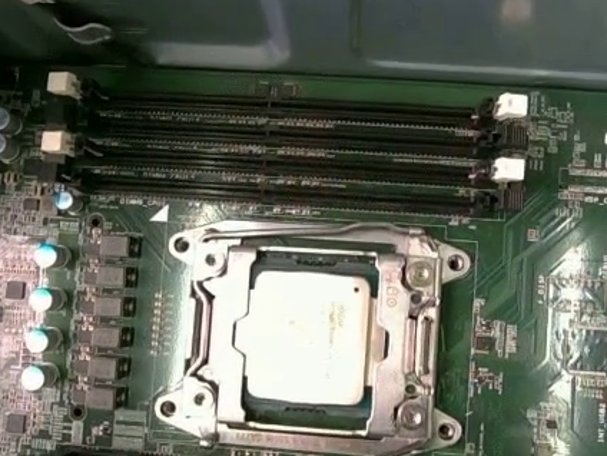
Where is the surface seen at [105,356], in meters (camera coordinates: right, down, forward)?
(-0.067, 0.043, 0.192)

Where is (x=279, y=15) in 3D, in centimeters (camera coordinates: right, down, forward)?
(-0.7, -6.2, 16.9)

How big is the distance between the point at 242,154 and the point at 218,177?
1.2cm

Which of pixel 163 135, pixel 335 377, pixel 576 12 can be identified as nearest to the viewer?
pixel 576 12

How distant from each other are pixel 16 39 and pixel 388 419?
177mm

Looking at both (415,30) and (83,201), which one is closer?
(415,30)

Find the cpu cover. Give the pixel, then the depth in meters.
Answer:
[423, 297], 0.183 meters

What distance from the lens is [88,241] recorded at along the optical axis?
202 mm

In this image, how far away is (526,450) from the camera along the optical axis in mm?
179

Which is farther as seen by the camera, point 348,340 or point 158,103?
point 158,103

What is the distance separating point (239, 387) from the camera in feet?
0.601

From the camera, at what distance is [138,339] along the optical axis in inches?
7.71

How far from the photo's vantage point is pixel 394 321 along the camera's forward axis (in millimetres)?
181

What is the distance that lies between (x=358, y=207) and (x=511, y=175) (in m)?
0.050

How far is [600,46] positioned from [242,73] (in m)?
0.116

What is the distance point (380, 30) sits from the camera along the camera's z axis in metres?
0.172

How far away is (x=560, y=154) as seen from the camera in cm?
19.1

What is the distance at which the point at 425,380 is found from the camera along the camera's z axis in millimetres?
179
